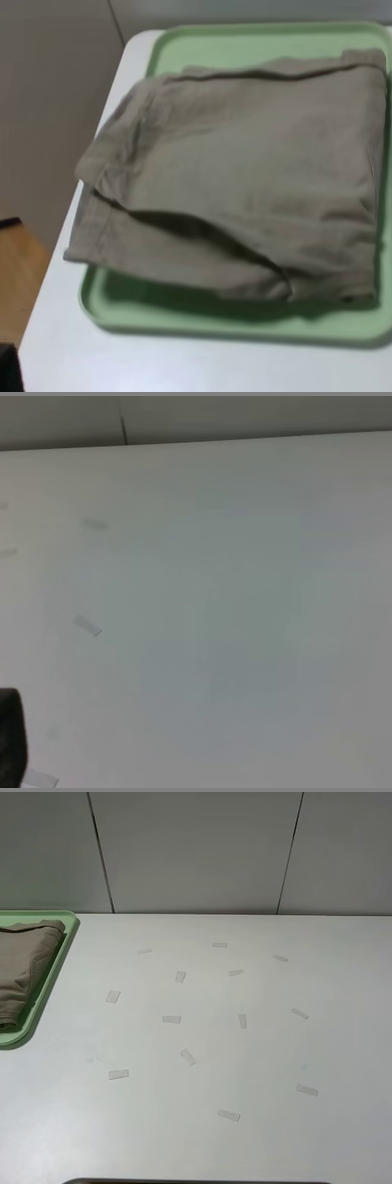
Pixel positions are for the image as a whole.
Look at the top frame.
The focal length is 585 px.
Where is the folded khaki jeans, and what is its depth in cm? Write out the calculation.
Pixel: (246, 184)
Endpoints: (78, 163), (382, 178)
Size in the image = √((382 - 78)² + (178 - 163)²) = 304 px
Actual size ≈ 26.0 cm
Distance = focal length × actual size / size in the image = 585 × 26.0 / 304 = 50.0 cm
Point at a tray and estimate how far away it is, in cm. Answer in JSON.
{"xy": [390, 281], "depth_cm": 46.5}
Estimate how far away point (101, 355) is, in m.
0.463
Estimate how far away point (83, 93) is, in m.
0.847
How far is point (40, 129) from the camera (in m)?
0.947
